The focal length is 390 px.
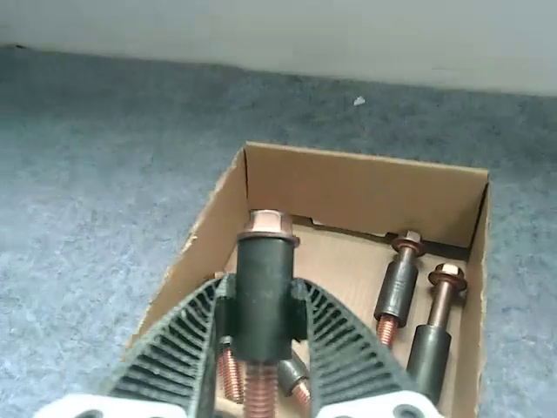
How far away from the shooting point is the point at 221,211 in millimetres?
246

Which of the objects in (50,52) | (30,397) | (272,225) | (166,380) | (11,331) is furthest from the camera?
(50,52)

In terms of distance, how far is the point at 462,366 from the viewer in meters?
0.190

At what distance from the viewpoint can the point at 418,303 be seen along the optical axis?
0.225m

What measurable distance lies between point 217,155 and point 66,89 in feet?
0.785

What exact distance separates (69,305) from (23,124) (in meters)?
0.256

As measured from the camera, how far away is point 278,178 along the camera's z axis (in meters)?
0.256

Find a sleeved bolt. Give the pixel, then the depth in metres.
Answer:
(264,252), 0.115 metres

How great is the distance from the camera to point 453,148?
0.297 metres

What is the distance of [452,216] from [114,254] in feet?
0.753

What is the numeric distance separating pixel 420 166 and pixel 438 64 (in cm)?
16.0

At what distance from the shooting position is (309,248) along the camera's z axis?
259mm

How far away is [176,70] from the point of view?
0.435m

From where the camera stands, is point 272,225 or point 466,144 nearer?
point 272,225

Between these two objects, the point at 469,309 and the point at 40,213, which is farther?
the point at 40,213

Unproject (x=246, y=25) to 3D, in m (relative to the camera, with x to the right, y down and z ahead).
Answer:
(-0.040, -0.176, 0.378)

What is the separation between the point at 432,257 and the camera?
0.795 ft

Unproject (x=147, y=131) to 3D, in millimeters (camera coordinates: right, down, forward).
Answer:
(-134, -74, 373)
